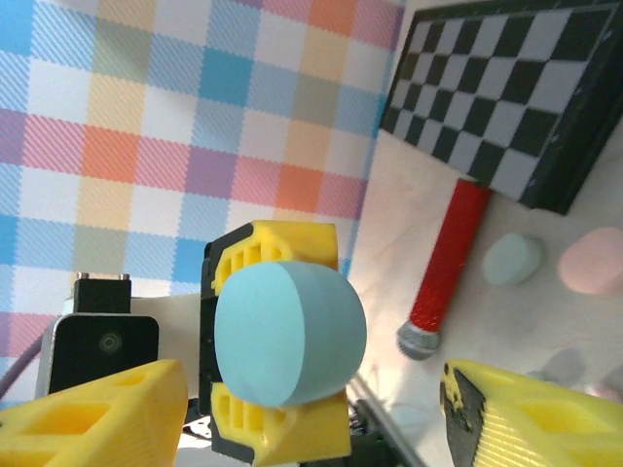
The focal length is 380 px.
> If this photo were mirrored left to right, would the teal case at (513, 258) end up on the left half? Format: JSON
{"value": "yes"}
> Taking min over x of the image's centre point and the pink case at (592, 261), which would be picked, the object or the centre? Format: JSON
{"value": "the centre"}
